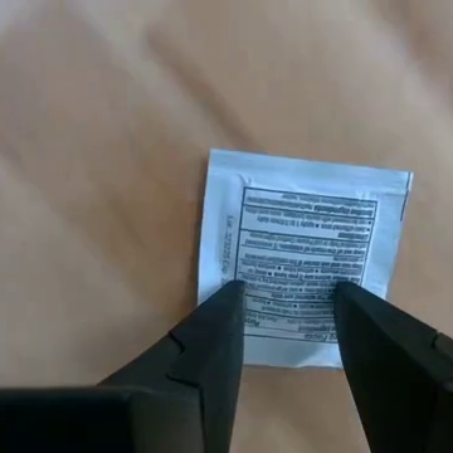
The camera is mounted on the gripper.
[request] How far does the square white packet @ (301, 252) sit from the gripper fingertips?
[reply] About 0.5 inches.
